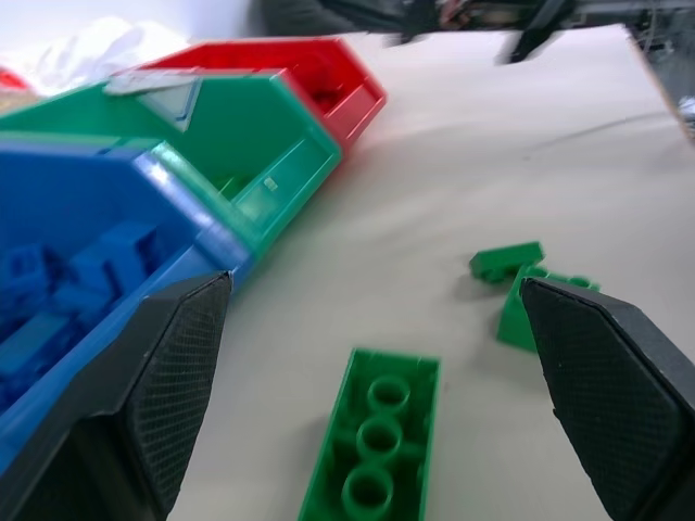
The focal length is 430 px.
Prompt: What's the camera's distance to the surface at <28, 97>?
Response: 53.7 cm.

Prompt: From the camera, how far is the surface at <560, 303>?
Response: 8.6 cm.

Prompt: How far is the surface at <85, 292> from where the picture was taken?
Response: 19.8 cm.

